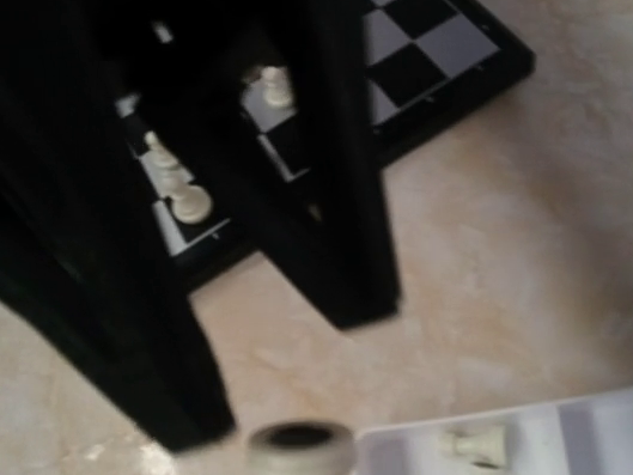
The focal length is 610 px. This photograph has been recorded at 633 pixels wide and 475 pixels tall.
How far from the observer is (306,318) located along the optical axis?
28.9cm

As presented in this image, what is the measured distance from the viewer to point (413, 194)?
0.991 feet

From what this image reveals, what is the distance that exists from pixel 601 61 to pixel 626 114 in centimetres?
3.5

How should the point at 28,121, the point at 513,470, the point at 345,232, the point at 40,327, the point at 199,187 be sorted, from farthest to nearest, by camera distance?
the point at 199,187 > the point at 513,470 > the point at 345,232 > the point at 40,327 > the point at 28,121

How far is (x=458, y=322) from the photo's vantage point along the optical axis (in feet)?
0.898

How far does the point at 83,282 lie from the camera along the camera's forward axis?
74 millimetres

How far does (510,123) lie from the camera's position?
1.004 ft

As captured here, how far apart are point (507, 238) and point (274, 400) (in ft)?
0.438

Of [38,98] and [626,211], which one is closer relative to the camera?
[38,98]

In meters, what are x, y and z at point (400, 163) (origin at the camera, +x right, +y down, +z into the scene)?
(0.043, -0.038, 0.310)

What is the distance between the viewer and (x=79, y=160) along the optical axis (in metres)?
0.068

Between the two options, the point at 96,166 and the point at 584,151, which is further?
the point at 584,151

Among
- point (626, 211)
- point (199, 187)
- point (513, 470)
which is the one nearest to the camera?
point (513, 470)

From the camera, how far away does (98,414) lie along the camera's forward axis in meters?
0.291

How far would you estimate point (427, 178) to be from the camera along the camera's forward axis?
30.4cm

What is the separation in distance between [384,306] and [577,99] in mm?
242

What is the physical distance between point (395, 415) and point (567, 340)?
8.4cm

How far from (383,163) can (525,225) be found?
0.251ft

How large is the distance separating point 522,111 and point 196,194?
17.3 centimetres

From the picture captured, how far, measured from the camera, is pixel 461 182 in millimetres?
299

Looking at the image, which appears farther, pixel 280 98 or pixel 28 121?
pixel 280 98

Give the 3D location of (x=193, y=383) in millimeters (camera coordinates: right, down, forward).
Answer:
(-16, 19, 78)

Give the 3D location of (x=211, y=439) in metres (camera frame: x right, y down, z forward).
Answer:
(-0.014, 0.027, 0.079)
